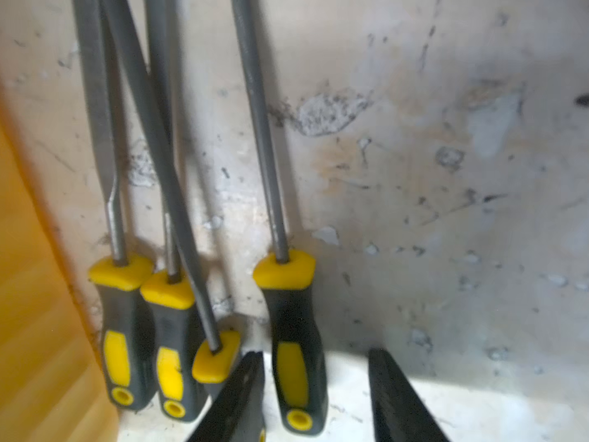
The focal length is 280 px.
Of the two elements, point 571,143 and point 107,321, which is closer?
point 571,143

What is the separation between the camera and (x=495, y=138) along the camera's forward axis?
6.0 cm

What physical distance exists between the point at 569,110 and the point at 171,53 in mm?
89

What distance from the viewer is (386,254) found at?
0.253 feet

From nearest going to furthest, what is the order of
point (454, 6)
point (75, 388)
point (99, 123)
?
point (454, 6) < point (99, 123) < point (75, 388)

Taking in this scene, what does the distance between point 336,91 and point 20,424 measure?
0.122m

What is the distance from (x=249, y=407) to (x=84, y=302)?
0.251ft

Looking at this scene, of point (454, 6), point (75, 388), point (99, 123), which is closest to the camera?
point (454, 6)

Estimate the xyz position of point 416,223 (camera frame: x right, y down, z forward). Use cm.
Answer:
(3.2, 0.0, 7.2)

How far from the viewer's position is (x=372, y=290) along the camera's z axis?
83mm

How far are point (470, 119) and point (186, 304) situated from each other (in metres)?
0.087

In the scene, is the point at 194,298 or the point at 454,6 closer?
the point at 454,6

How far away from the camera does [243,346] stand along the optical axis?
10.4cm

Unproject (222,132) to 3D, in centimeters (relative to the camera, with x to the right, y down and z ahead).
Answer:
(-1.8, -2.1, 7.2)

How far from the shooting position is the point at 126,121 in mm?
75

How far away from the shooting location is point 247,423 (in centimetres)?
7.9

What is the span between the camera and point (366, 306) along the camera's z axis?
0.086m

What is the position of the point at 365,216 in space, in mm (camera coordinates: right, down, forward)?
(19, -1, 74)

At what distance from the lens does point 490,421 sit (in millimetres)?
96

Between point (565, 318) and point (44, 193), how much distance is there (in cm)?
15.9

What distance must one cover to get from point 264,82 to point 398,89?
31 mm

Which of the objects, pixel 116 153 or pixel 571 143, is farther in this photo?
pixel 116 153

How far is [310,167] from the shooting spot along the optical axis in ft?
0.234
